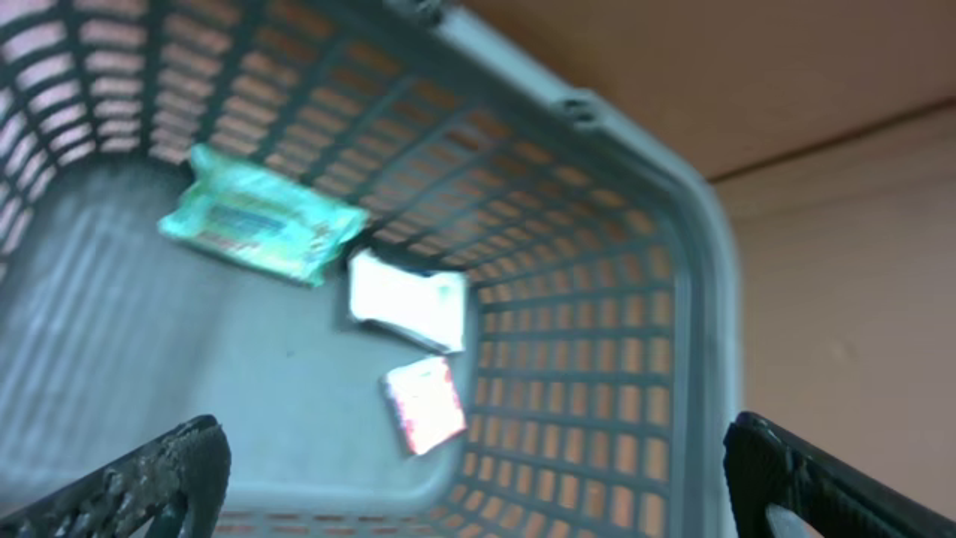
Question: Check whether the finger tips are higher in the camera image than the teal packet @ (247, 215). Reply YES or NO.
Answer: NO.

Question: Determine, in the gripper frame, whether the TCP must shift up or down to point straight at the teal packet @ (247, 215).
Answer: Down.

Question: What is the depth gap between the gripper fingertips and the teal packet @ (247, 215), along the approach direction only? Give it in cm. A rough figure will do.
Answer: 26 cm.

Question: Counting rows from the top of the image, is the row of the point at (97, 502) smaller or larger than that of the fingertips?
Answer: Larger.

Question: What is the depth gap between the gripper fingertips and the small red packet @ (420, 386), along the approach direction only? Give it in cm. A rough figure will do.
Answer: 27 cm.

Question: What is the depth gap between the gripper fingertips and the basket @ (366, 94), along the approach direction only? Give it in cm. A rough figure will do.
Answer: 21 cm.

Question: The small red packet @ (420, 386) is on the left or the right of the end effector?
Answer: Left.

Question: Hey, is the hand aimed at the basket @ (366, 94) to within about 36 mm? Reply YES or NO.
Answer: NO.

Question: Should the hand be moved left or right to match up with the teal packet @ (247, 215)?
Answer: Left.

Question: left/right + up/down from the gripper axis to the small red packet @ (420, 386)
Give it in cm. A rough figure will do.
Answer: Left by 5 cm, down by 21 cm.

